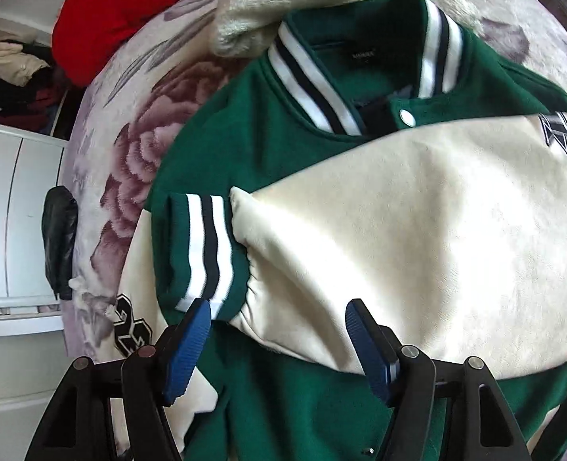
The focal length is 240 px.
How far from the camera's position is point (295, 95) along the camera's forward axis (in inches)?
6.99

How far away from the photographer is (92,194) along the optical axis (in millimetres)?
399

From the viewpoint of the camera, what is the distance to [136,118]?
344 millimetres

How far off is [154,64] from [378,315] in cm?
55.5

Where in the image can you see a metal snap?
(406,117)

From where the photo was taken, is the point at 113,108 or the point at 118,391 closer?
the point at 118,391

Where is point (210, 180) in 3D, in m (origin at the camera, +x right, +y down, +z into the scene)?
(-0.062, -0.042, 0.199)

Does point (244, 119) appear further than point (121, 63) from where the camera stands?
No

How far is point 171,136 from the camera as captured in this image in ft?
0.951

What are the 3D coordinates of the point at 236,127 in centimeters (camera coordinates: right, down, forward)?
(-4.0, -8.9, 19.6)

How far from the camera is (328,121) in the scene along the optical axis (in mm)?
178

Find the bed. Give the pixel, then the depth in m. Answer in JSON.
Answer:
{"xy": [136, 136], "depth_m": 0.334}

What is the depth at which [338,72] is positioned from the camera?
0.182 meters

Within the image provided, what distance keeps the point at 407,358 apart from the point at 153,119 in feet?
1.352

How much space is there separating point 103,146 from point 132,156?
17.0 cm

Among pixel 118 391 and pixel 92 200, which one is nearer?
pixel 118 391

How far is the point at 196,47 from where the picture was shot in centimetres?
30.8

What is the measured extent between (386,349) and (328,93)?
177 mm

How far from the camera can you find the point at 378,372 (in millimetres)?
72
